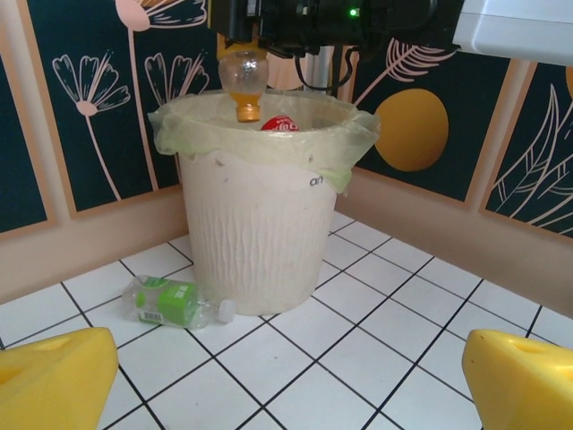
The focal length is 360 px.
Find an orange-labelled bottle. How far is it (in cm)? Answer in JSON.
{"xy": [243, 81], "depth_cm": 41.2}
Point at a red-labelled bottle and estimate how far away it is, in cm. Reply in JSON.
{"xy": [278, 123], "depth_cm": 51.3}
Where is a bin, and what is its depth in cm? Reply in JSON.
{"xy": [254, 225], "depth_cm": 46.6}
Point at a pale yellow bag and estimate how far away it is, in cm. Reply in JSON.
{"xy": [349, 147], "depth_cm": 45.9}
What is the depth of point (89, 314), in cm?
53.6
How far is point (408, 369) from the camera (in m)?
0.487
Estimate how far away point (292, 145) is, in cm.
41.2
